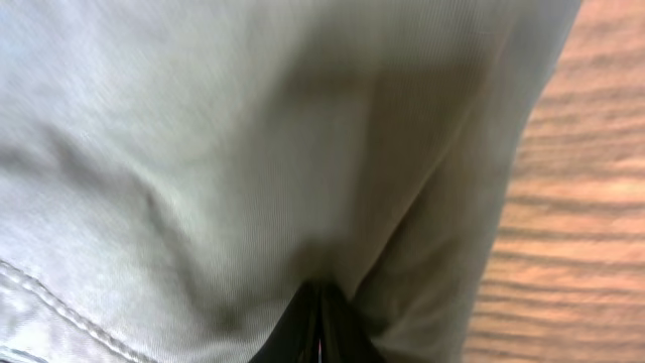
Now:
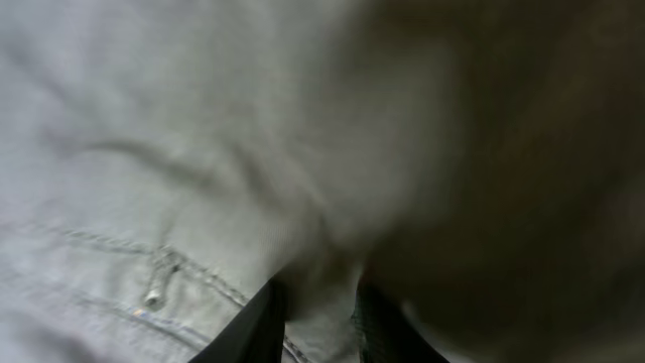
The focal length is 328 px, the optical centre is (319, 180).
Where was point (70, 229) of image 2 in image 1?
out of view
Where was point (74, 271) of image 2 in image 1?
out of view
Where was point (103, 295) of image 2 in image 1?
out of view
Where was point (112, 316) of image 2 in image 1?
out of view
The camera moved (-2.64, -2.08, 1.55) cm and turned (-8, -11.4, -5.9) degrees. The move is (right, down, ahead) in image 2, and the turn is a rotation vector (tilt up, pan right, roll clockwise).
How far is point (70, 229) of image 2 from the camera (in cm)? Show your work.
In image 1: out of view, so can't triangulate
Estimated depth ≈ 11.2 cm
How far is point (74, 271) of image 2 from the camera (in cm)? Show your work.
In image 1: out of view, so can't triangulate
Estimated depth ≈ 11.6 cm
